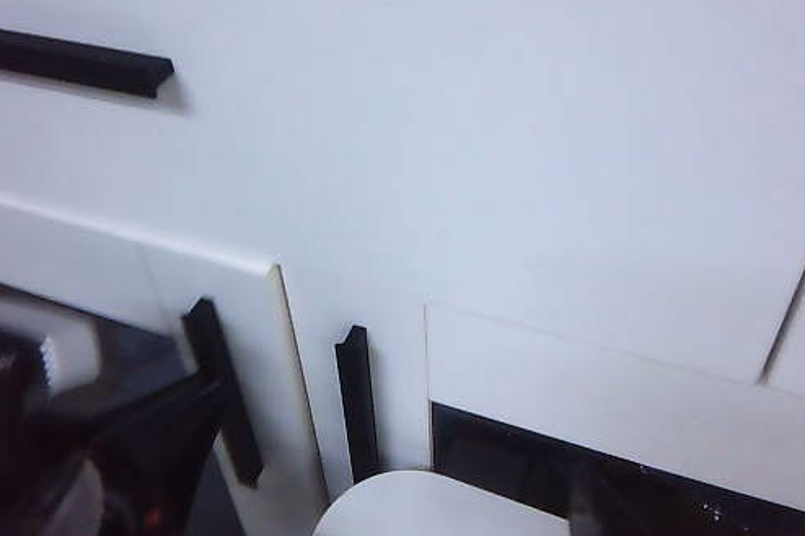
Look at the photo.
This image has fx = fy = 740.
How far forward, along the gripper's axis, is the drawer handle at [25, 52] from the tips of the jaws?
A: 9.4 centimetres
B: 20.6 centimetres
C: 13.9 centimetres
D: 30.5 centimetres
B: 20.6 centimetres
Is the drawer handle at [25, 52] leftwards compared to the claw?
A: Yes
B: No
A: Yes
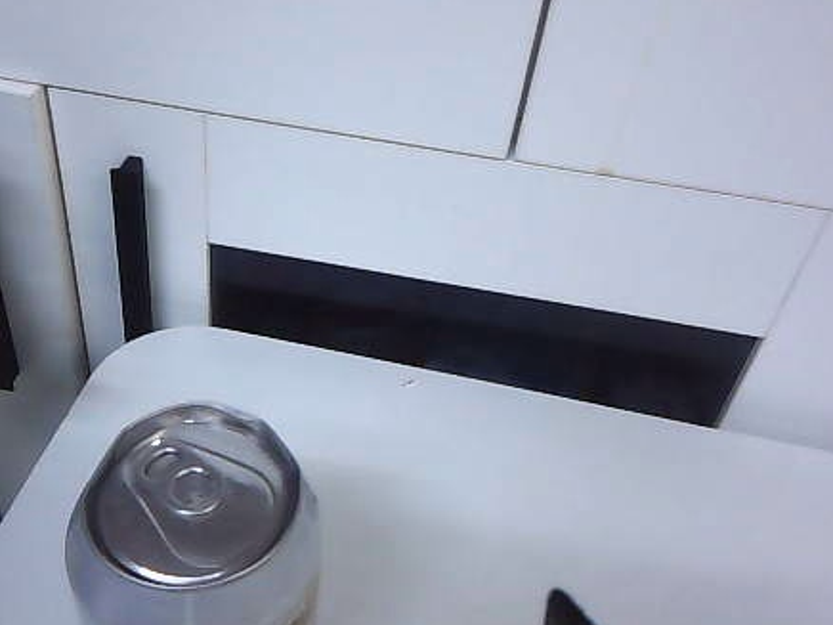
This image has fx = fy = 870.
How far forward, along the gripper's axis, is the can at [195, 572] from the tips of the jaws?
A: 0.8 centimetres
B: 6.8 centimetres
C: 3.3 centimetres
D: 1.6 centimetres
B: 6.8 centimetres
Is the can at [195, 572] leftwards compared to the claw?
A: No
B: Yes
B: Yes
